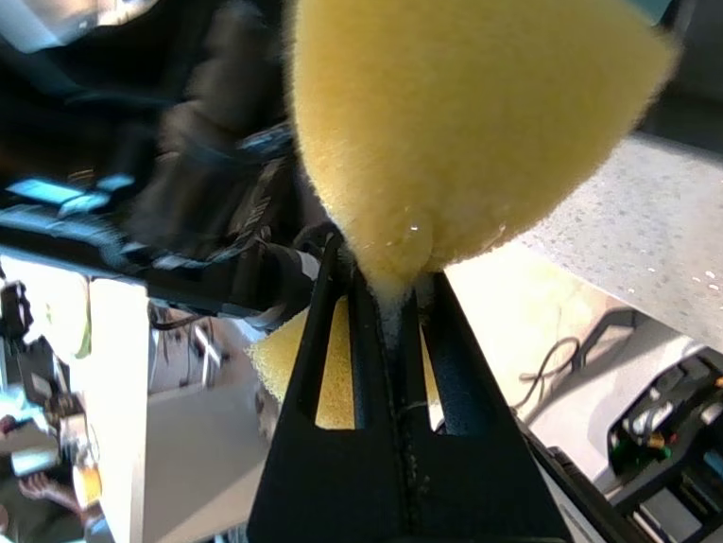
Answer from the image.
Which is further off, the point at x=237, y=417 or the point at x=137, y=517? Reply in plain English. Of the pair the point at x=237, y=417 and the point at x=137, y=517, the one farther out is the point at x=237, y=417.
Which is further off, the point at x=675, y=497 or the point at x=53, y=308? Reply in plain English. Of the pair the point at x=675, y=497 and the point at x=53, y=308, the one farther out is the point at x=53, y=308.
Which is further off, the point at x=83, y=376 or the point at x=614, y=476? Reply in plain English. Of the pair the point at x=83, y=376 and the point at x=614, y=476, the one farther out is the point at x=83, y=376.
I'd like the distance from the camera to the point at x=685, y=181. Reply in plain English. The image puts the point at x=685, y=181 at a depth of 0.4 meters.
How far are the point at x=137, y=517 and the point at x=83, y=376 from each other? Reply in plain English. The point at x=83, y=376 lies at a distance from the point at x=137, y=517 of about 0.4 meters.
